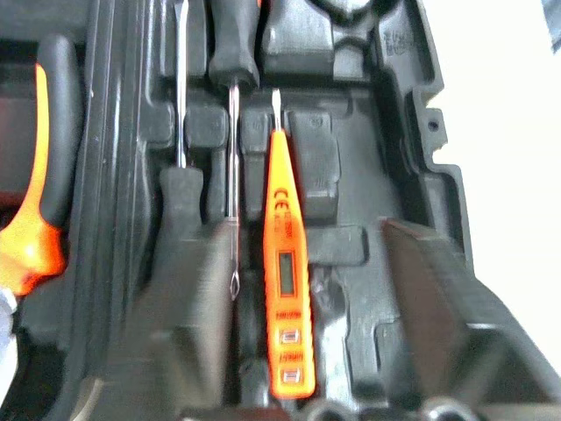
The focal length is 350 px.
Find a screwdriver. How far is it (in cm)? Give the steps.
Pixel: (285, 247)
Endpoints: (274, 89), (293, 398)
Size in pixels = √((293 - 274)² + (398 - 89)²) = 310 px
True size ≈ 13.2 cm
Distance from the camera = focal length · true size / size in pixels = 350 · 13.2 / 310 = 14.9 cm
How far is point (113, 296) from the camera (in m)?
0.117
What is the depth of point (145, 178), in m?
0.132
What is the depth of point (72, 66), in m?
0.135
